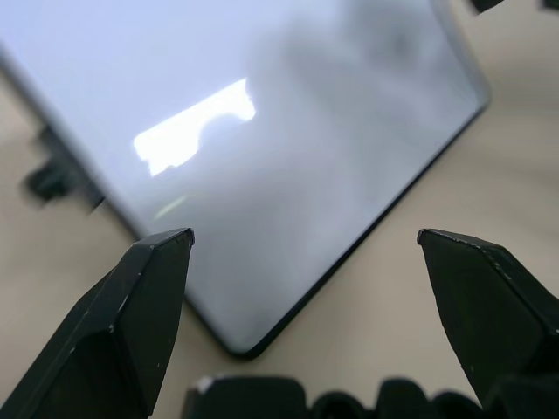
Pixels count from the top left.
What's the spatial distance between the spot at pixel (300, 169) and the spot at pixel (278, 70), in meters?
0.050
Out of the spot at pixel (84, 154) and the spot at pixel (503, 291), which is closer in?
spot at pixel (503, 291)
I want to know how far the spot at pixel (323, 253) is from the camera. [meters]
0.168
Is the camera more than 0.32m away from the spot at pixel (300, 169)?
no
